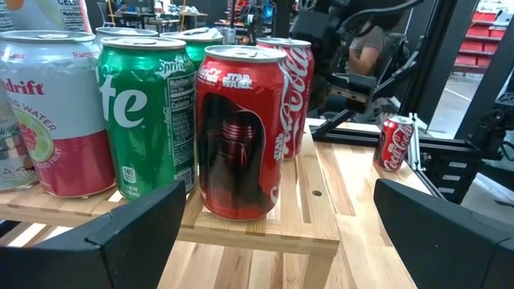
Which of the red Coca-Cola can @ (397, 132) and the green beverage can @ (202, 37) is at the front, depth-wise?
The green beverage can
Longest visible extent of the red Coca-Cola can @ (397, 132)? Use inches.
5 inches
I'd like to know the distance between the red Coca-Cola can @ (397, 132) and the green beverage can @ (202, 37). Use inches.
20 inches
